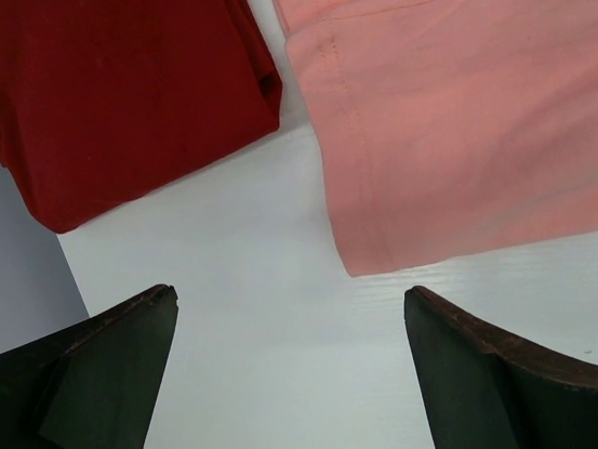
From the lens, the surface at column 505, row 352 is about 8.3 centimeters away.
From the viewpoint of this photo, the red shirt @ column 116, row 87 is 24.4 centimeters away.
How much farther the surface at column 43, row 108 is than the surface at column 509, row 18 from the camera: 8.4 centimeters.
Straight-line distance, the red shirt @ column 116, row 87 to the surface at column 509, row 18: 20.4 centimeters.
